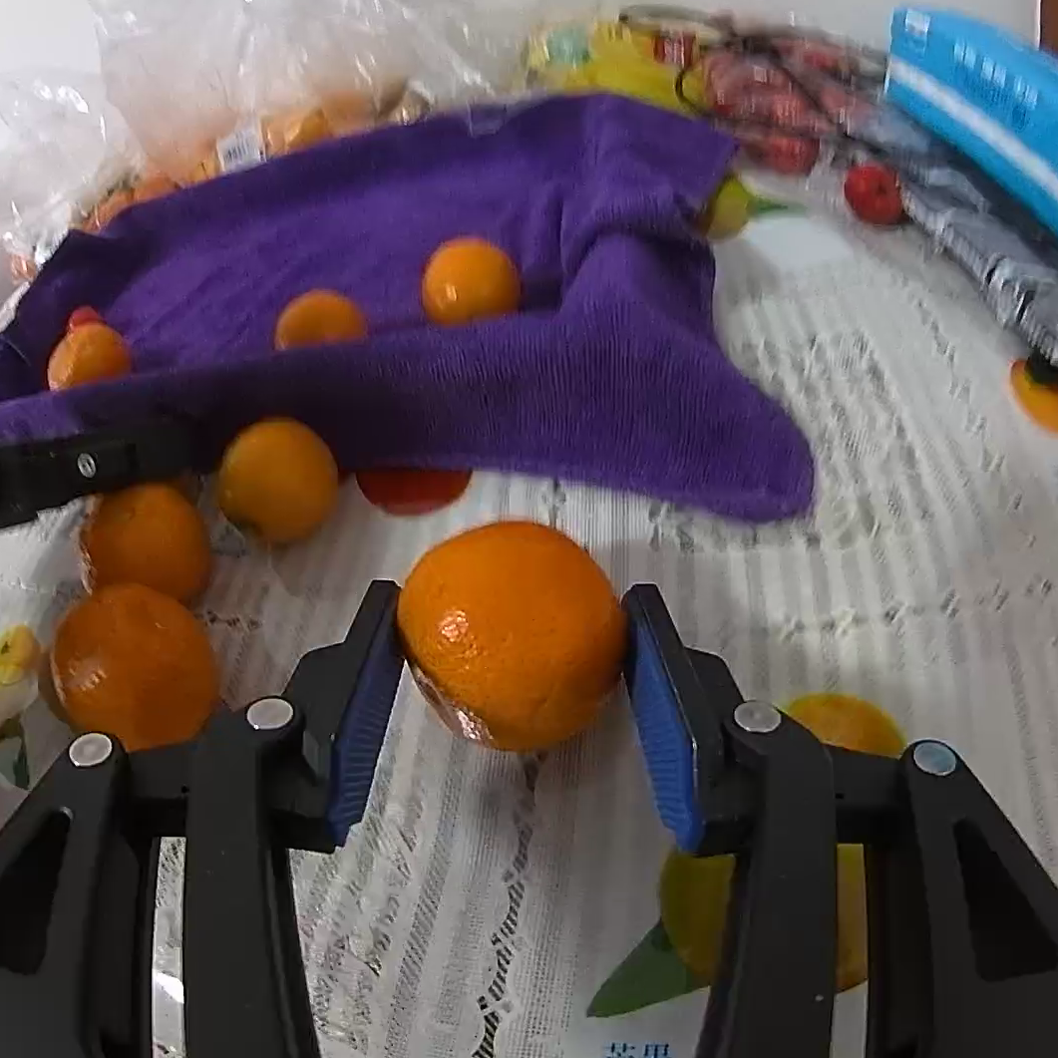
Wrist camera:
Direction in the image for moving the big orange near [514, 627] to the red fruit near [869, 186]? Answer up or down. Up
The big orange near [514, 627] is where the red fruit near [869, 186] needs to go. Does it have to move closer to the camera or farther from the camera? Closer
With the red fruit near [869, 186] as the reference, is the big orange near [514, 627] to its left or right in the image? Left
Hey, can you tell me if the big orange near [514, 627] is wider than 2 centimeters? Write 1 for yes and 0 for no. 1
